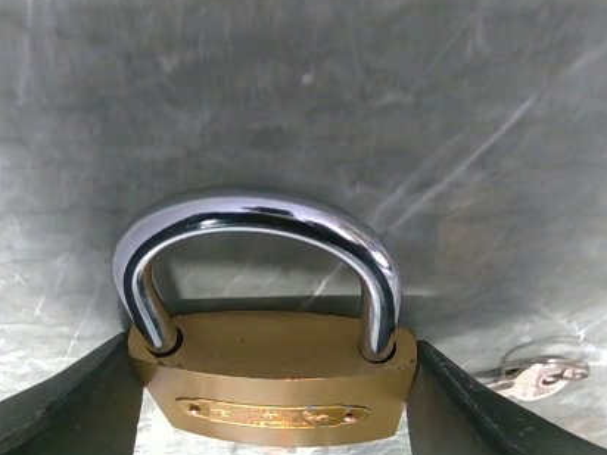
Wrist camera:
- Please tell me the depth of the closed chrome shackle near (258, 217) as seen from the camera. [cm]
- approx. 10.4 cm
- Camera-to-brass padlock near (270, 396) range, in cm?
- approx. 12.9 cm
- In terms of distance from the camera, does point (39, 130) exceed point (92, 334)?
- no
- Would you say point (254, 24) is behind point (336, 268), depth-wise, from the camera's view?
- no
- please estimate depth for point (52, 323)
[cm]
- approx. 14.2 cm
